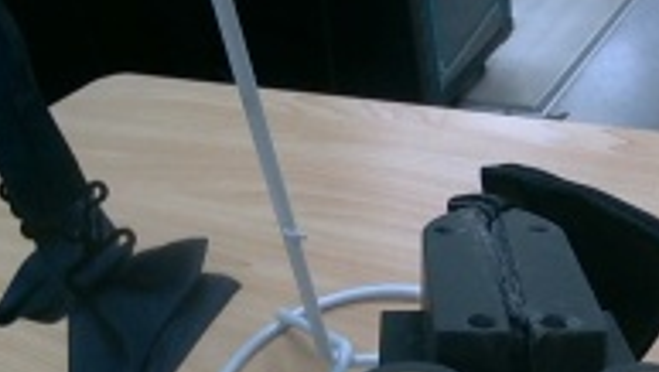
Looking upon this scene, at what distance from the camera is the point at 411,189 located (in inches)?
17.00

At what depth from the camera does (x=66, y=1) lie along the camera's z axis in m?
1.382

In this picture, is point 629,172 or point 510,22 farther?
point 510,22

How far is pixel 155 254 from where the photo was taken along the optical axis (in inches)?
7.94

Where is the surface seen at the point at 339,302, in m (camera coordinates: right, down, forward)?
(0.006, 0.056, 0.355)

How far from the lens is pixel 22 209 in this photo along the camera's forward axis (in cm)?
19.4

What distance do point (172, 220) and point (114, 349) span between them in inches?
10.53

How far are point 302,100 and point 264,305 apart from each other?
0.229 metres

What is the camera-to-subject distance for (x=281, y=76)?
1560mm

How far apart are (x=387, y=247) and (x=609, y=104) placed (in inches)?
60.70

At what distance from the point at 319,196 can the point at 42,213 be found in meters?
0.259

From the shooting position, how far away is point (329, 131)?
0.512m

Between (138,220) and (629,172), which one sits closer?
(629,172)

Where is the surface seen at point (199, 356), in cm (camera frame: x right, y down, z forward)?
(-5.9, 7.9, 34.9)

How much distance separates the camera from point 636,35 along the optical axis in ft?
6.704

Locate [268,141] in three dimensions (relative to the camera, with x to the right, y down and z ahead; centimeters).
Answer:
(-1.8, -1.4, 24.2)

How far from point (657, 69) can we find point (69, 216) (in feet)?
6.293

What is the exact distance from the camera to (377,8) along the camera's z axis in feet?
4.955

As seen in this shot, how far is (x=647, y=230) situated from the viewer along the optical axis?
142mm

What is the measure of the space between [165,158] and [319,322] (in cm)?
27.7

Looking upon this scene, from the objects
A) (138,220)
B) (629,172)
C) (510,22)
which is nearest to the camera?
(629,172)

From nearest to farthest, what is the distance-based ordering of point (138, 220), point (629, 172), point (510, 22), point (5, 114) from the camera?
point (5, 114) → point (629, 172) → point (138, 220) → point (510, 22)
